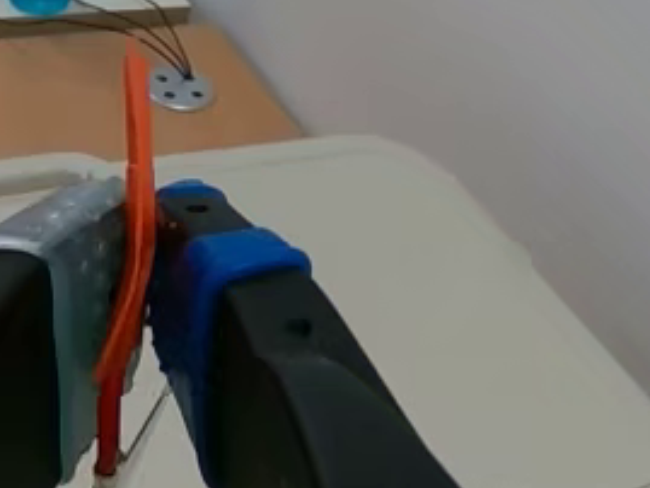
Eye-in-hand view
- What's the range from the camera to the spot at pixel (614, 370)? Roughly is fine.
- Close to 506 millimetres.
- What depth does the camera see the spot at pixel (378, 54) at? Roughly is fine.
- About 853 millimetres from the camera.
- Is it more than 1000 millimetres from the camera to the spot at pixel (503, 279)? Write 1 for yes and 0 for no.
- 0
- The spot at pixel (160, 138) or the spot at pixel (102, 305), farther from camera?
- The spot at pixel (160, 138).
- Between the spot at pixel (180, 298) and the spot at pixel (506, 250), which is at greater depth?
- The spot at pixel (506, 250) is the more distant one.
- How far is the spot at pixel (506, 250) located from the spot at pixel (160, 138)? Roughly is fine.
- My estimate is 446 millimetres.
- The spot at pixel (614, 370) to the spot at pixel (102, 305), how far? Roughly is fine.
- It comes to 430 millimetres.
